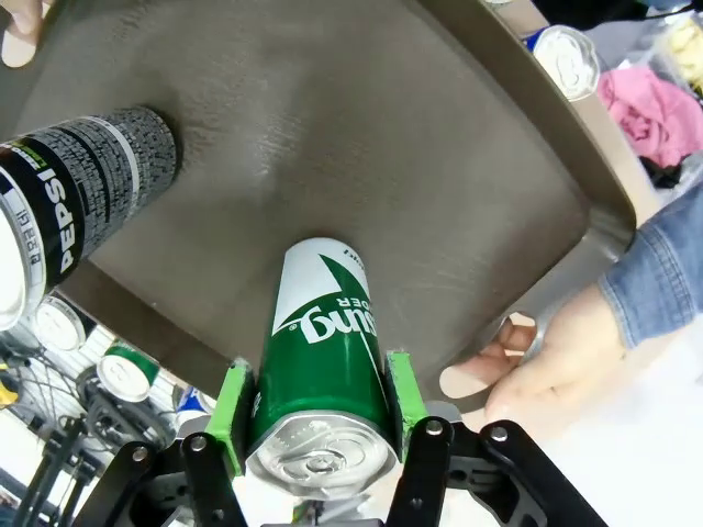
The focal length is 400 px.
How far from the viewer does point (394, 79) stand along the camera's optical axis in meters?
0.194

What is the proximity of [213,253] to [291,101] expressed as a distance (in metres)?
0.106

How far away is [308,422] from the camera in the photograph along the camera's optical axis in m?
0.108

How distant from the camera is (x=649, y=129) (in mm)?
985

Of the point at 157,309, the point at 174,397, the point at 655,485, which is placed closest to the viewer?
the point at 157,309

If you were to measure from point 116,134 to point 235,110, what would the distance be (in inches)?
2.74

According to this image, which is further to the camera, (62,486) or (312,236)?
(62,486)

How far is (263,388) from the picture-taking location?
0.419 feet

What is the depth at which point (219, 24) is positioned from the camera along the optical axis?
16.7 cm

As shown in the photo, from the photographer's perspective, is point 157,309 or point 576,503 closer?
point 576,503

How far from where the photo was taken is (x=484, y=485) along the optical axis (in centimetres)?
9.5

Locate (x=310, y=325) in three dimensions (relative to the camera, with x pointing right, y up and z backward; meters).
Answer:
(-0.015, -0.019, -0.143)

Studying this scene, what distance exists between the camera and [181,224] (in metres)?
0.229

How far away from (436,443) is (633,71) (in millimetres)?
1402

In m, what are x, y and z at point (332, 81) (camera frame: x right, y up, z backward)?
(-0.010, 0.100, -0.192)

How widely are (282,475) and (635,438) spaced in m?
1.342

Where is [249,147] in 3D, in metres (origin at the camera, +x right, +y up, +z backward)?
(-0.056, 0.069, -0.208)

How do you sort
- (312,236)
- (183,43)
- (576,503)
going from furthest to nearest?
(312,236) > (183,43) > (576,503)

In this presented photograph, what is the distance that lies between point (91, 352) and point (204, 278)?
0.583 metres

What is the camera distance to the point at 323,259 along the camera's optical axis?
185mm

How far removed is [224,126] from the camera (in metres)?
0.198

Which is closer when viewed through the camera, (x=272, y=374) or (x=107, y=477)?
(x=107, y=477)

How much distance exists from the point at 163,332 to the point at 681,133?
160.9cm
